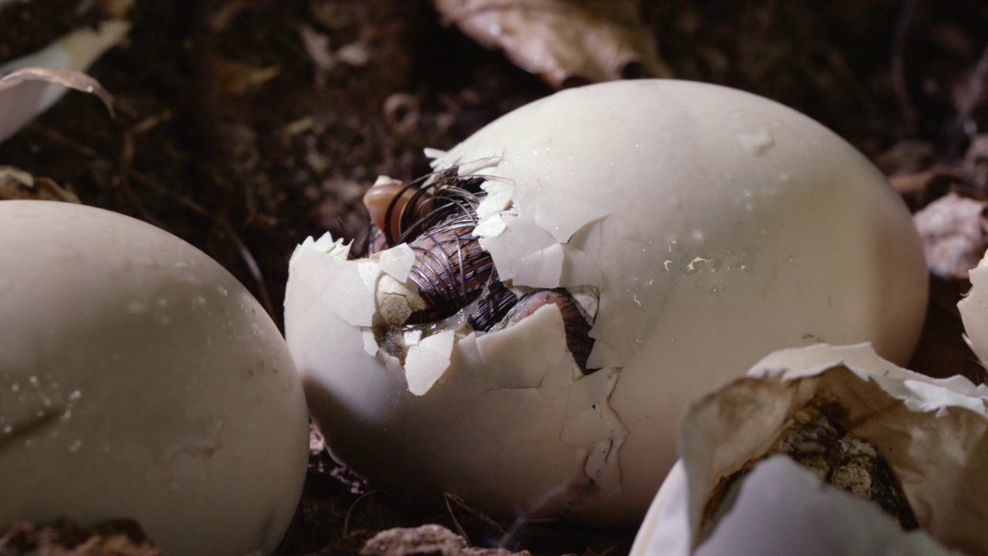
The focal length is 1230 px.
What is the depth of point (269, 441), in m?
0.167
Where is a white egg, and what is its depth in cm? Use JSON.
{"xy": [656, 268], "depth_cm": 17.3}
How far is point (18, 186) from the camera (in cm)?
21.3
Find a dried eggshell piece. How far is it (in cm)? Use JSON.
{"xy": [782, 518], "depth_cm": 13.9}
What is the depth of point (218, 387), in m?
0.162
